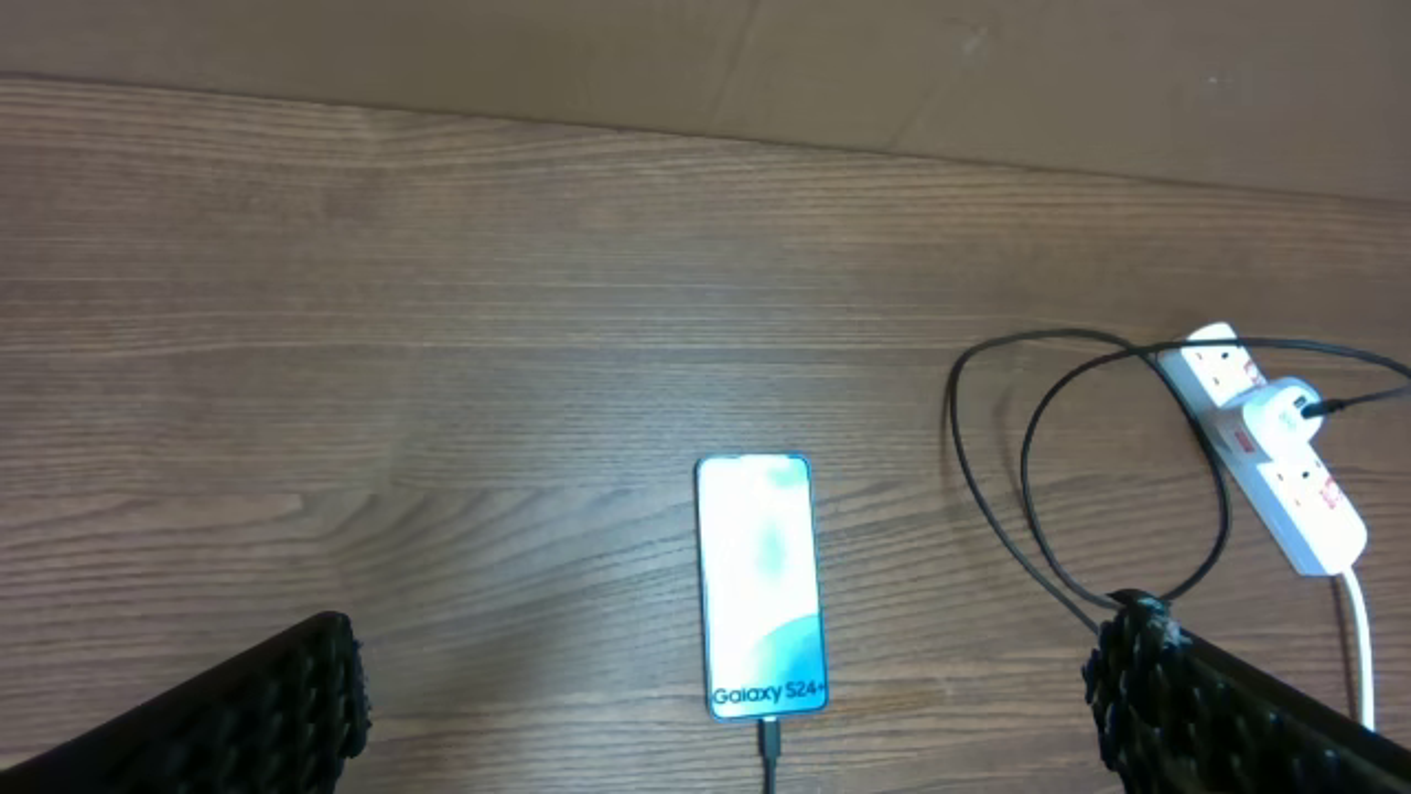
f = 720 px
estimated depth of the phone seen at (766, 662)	43.5 cm
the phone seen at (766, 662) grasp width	7.4 cm
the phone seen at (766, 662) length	15.8 cm
